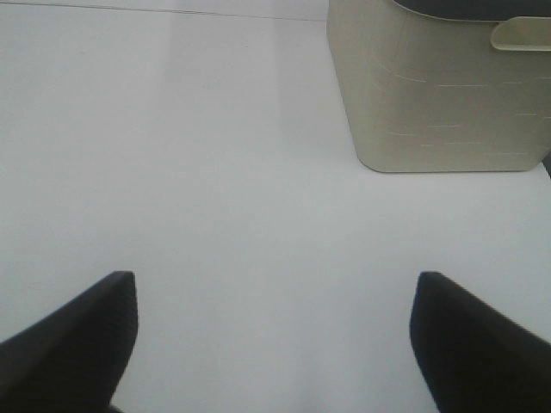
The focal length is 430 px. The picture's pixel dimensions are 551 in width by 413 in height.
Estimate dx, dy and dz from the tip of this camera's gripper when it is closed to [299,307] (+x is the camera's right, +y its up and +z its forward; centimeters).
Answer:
(2.1, -7.1, 26.0)

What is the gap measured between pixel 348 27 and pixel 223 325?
0.360 meters

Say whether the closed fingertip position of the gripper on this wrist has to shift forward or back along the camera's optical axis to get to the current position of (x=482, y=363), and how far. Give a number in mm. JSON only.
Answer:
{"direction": "back", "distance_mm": 33}

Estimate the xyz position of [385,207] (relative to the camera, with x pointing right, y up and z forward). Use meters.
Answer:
(0.116, -0.017, 0.457)

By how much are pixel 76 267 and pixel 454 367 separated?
36.4cm

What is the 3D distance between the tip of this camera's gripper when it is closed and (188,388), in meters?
0.254

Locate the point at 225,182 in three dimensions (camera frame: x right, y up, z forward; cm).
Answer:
(-5.4, 1.0, 46.3)

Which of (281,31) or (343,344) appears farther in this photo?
(281,31)

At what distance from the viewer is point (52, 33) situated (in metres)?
0.616

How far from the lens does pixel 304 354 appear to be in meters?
0.355

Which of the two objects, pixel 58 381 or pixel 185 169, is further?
pixel 185 169

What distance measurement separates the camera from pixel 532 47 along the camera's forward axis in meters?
0.357

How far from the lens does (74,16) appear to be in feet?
2.130

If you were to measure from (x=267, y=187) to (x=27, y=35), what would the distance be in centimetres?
42.6

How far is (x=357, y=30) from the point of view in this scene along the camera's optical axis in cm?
46.3

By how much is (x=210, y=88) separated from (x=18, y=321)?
0.342 metres

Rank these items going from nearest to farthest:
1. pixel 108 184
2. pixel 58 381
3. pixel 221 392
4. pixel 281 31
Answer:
pixel 58 381 < pixel 221 392 < pixel 108 184 < pixel 281 31

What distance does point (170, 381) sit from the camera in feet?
1.101

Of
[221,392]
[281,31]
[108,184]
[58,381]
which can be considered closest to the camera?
[58,381]

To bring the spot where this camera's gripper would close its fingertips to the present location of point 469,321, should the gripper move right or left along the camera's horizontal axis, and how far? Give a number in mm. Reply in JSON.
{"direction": "right", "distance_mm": 41}

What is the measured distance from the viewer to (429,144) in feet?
1.481

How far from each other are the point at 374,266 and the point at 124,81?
38.8cm

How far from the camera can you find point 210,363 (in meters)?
0.346

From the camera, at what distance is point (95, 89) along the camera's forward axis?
1.787ft

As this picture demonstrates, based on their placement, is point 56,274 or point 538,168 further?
point 538,168

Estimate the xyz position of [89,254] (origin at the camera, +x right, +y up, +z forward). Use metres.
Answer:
(-0.171, -0.057, 0.397)
